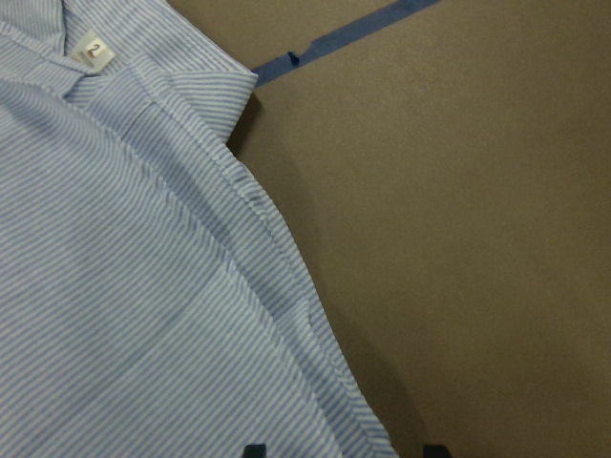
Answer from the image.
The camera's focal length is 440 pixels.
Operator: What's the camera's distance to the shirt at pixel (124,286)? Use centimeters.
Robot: 16.7 centimeters
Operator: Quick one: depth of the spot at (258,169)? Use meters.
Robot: 0.193 meters
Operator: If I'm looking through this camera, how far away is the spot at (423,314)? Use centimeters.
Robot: 16.6 centimeters
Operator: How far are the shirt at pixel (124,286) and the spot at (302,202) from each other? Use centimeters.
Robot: 7.7 centimeters
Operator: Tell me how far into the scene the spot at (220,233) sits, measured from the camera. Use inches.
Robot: 6.8 inches
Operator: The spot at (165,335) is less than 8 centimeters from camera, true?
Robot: no
